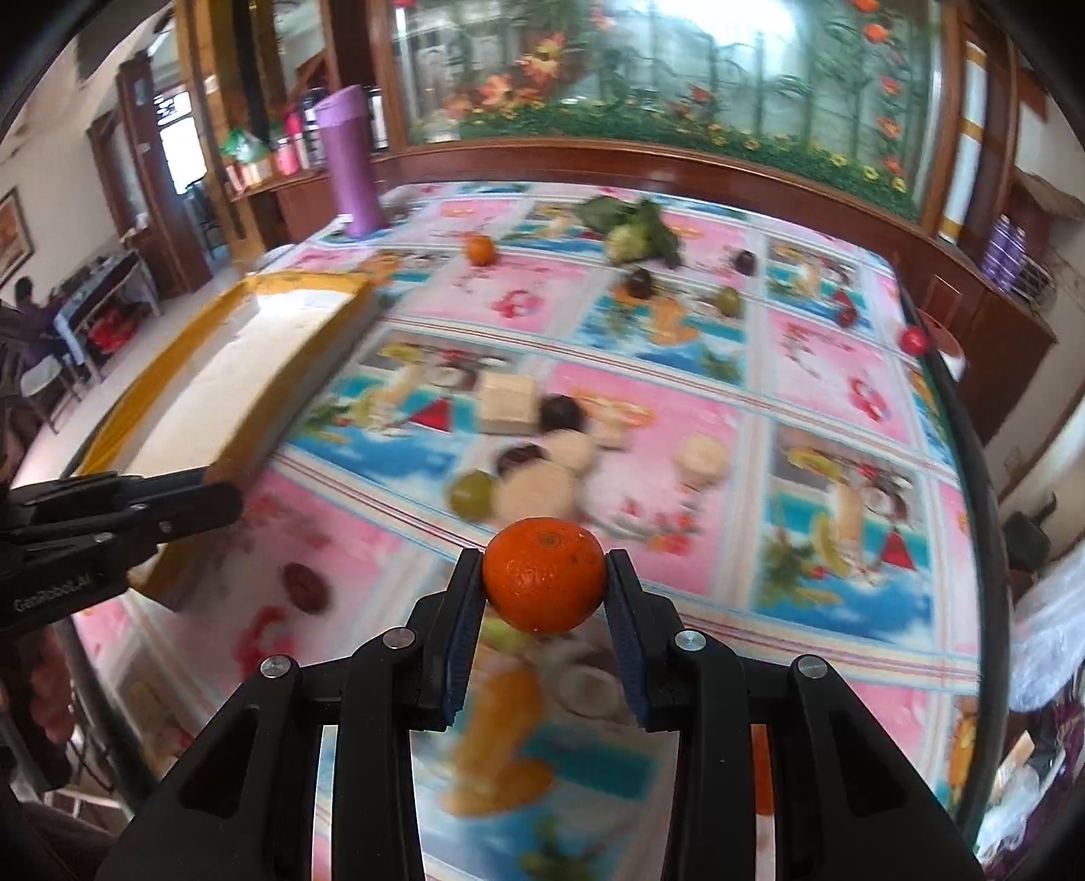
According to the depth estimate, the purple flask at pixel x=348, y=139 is 37.4 centimetres from the camera.
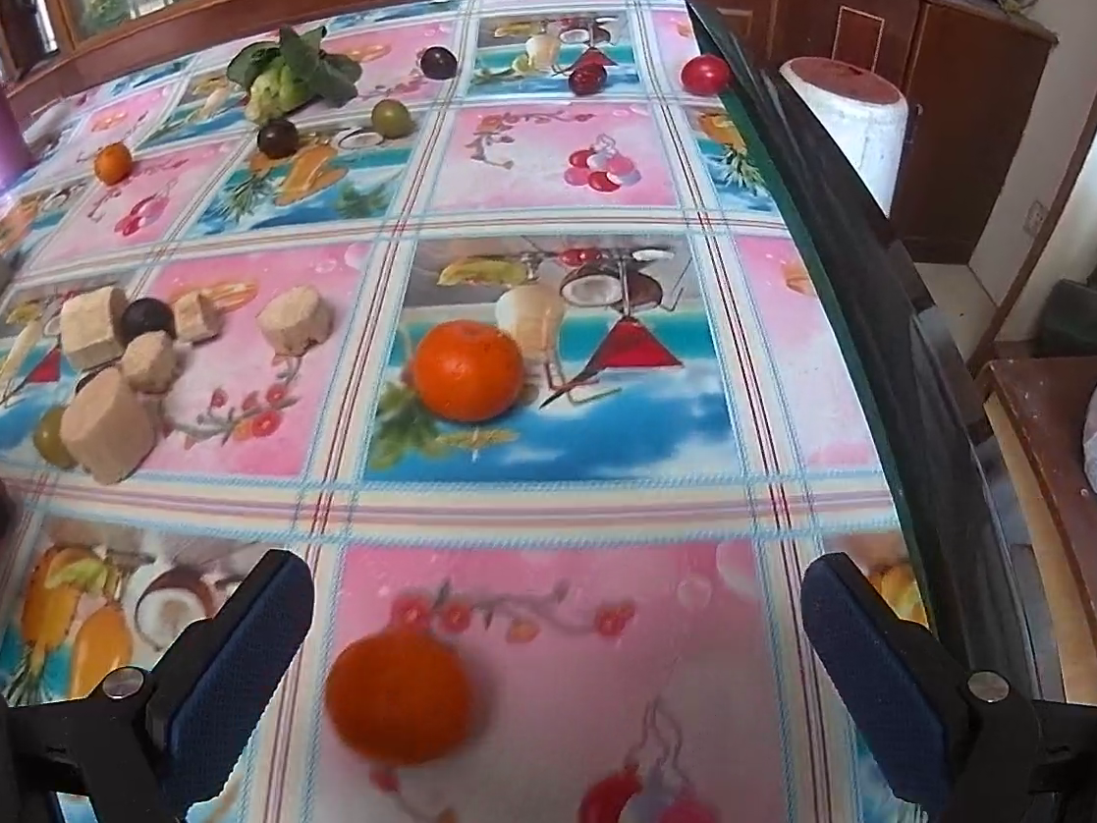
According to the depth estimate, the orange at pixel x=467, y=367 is 18.4 centimetres from the camera.
